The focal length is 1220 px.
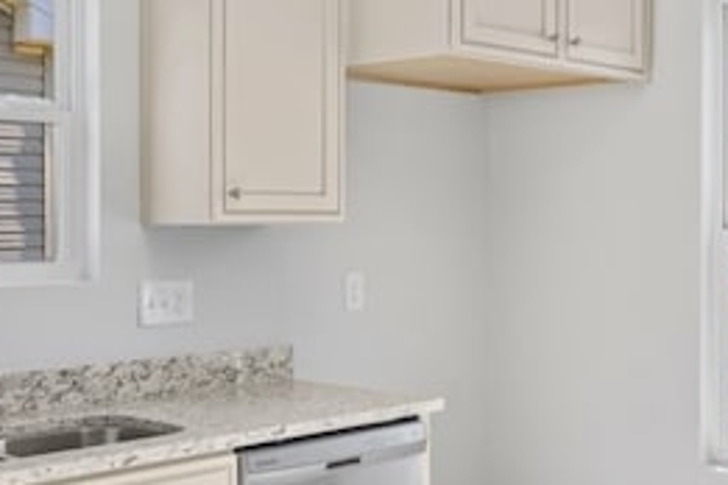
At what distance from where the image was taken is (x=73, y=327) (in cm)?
318

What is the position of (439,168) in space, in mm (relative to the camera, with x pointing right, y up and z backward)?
(257, 250, -4117)

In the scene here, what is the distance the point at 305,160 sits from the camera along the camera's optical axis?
331cm

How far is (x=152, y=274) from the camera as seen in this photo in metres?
3.33

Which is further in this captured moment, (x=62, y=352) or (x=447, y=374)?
(x=447, y=374)

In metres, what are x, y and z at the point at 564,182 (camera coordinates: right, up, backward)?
(0.68, 0.20, -4.05)

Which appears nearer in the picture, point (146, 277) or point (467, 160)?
point (146, 277)

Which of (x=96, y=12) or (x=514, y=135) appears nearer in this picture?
(x=96, y=12)

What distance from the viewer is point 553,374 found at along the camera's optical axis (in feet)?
13.5

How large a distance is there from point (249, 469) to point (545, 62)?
1.47 m

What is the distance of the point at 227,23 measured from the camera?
3.13m

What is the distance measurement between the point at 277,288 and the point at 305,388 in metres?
0.37

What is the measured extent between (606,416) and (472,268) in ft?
2.30

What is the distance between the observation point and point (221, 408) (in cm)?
309

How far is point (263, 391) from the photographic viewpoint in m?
3.36

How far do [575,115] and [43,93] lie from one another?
172 cm

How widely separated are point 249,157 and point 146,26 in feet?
1.52

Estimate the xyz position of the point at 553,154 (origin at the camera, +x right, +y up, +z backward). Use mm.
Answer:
(641, 296, -4079)

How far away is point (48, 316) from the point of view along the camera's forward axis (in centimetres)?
314

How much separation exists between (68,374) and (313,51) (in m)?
1.06

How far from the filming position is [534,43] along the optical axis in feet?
11.3
